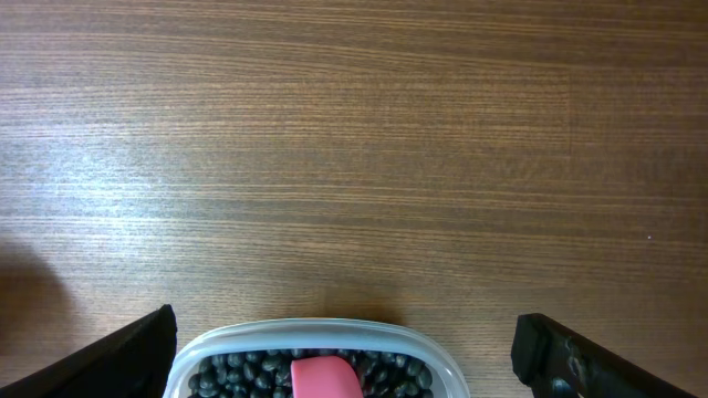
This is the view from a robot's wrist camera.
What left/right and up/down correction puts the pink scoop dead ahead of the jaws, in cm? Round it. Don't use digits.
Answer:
Left one centimetre; down nine centimetres.
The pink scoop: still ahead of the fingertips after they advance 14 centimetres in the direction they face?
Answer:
No.
